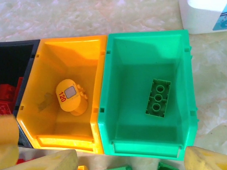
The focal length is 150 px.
- In the gripper frame, what is the left/right and up/down move toward the black container at 15,59?
(A) 23.3 cm left and 0.7 cm up
(B) 23.3 cm right and 0.7 cm up
- (A) 23.3 cm left and 0.7 cm up
- How much more forward travel do the fingers need to be level with the black container at 15,59?
(A) 12.8 cm
(B) 24.8 cm
(C) 48.1 cm
(D) 6.6 cm
- (B) 24.8 cm
- In 3D, how far are the fingertips from the green container at 118,79?
(A) 18.9 cm
(B) 8.9 cm
(C) 40.1 cm
- (A) 18.9 cm
